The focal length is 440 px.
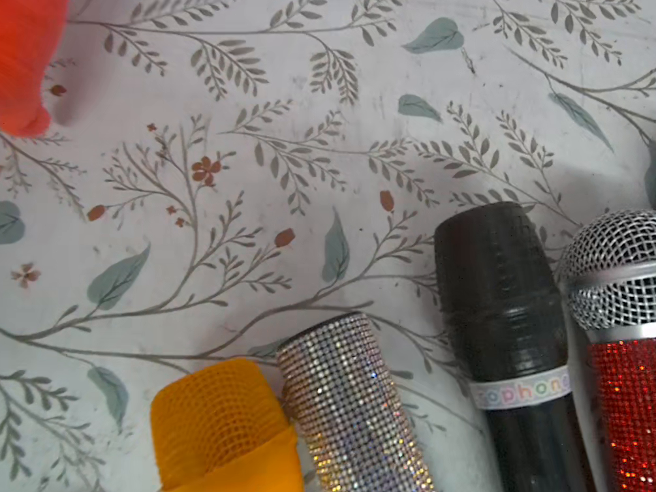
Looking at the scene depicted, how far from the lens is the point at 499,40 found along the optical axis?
220mm

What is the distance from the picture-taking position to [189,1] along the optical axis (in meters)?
0.23

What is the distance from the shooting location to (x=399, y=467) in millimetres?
153

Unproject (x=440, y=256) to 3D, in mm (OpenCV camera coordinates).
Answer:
(46, 5, 175)

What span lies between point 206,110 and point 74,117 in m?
0.06

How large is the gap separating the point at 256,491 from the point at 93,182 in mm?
145

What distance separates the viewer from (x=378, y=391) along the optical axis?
16.0cm

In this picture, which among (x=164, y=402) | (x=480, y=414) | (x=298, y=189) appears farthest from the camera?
(x=298, y=189)

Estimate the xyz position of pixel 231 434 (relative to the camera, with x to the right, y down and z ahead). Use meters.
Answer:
(-0.032, 0.060, 0.147)

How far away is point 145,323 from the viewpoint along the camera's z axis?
0.19 m

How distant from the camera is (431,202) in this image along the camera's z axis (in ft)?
0.66

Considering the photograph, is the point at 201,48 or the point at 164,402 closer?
the point at 164,402

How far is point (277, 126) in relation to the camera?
212 millimetres

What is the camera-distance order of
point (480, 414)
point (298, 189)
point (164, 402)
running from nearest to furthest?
point (164, 402) < point (480, 414) < point (298, 189)

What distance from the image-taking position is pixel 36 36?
172mm

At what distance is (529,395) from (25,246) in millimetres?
216

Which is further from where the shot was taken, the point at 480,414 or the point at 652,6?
the point at 652,6

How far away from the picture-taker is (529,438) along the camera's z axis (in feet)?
0.50

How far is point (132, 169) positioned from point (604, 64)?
23.3 cm

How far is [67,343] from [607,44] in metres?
0.29

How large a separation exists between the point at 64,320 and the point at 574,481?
211 millimetres

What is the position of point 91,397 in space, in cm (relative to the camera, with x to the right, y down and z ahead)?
(-9.5, 5.9, 18.4)

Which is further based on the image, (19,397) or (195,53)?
(195,53)
